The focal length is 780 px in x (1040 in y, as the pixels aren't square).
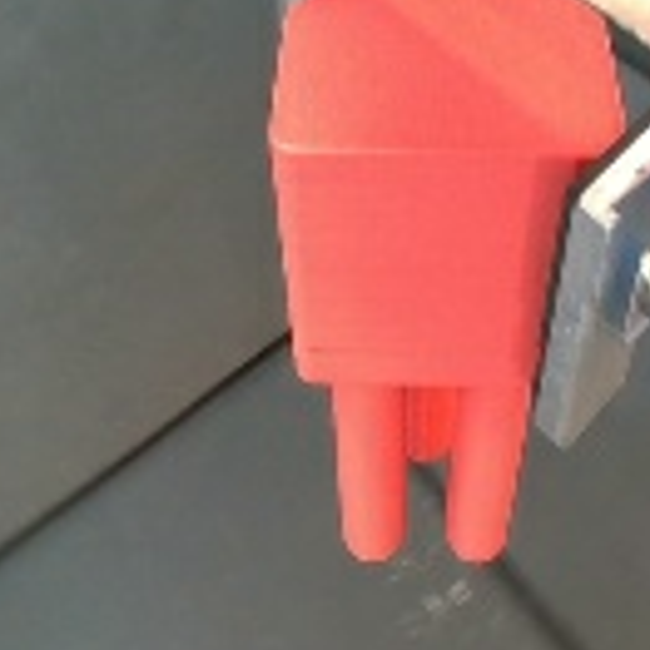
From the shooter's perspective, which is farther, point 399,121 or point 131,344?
point 131,344

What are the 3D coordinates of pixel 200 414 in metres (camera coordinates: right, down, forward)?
(-0.077, 0.043, 0.497)

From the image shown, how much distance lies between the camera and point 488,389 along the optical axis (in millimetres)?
151

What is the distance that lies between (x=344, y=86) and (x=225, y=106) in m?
0.39

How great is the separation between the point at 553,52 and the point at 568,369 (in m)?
0.04

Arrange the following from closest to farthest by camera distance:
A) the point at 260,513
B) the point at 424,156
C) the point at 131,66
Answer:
1. the point at 424,156
2. the point at 260,513
3. the point at 131,66

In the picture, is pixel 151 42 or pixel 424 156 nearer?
pixel 424 156

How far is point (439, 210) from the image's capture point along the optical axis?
0.12 m

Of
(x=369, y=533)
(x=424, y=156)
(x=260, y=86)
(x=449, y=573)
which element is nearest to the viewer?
(x=424, y=156)

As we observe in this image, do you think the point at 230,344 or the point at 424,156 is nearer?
the point at 424,156

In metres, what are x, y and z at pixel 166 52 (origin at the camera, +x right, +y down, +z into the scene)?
(-0.094, -0.122, 0.493)

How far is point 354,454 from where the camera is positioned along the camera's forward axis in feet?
0.53

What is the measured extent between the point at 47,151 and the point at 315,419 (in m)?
0.19

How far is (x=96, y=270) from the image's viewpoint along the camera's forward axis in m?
0.47

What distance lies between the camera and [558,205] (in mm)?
118

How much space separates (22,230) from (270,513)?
0.18m

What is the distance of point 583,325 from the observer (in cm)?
11.2

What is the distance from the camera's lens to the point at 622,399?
379mm

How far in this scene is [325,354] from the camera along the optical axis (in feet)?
0.45

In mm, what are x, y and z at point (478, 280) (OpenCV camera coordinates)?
(25, -5, 126)

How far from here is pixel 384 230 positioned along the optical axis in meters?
0.12

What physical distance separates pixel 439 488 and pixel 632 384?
0.12 metres
